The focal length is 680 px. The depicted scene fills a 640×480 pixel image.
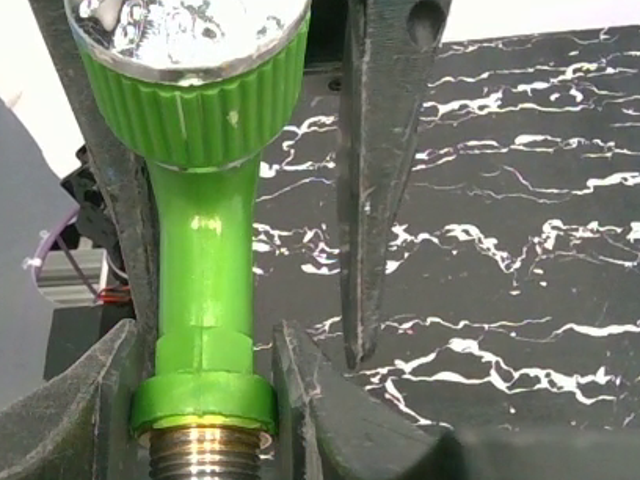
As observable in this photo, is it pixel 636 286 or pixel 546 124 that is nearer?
pixel 636 286

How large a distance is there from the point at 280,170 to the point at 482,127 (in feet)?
0.628

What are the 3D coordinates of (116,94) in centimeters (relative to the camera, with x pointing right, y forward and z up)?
(-3.3, 10.7, 2.3)

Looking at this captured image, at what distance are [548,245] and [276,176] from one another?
0.776ft

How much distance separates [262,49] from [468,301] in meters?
0.459

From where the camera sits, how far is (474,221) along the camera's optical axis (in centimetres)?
58.4

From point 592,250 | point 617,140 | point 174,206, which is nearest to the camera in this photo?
point 174,206

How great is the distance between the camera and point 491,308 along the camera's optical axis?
534 millimetres

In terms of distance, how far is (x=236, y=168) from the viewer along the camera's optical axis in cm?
12.9

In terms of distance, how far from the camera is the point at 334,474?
69 millimetres

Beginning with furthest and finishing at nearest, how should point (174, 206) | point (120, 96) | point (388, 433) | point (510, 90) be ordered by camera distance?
1. point (510, 90)
2. point (174, 206)
3. point (120, 96)
4. point (388, 433)

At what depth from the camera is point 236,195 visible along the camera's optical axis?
0.427ft

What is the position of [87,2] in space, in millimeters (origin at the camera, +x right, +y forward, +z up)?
(-35, 101, 36)

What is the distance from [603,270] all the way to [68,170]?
1.343 ft

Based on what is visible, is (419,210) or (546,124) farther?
(546,124)

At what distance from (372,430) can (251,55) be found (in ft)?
0.183

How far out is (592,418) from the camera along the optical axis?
18.90 inches

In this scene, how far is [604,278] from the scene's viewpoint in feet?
1.797

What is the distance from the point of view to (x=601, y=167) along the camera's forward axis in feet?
2.025

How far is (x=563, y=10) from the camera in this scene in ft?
2.468

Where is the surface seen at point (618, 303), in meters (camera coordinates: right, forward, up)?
(0.222, 0.534, -0.048)

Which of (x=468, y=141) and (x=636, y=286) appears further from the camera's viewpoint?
(x=468, y=141)

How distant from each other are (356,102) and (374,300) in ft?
0.150
